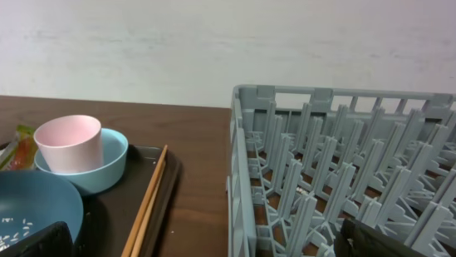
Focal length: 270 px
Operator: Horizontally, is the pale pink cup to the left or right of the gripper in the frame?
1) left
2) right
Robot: 1) left
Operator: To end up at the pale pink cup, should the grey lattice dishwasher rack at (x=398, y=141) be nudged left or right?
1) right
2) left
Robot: 2) left
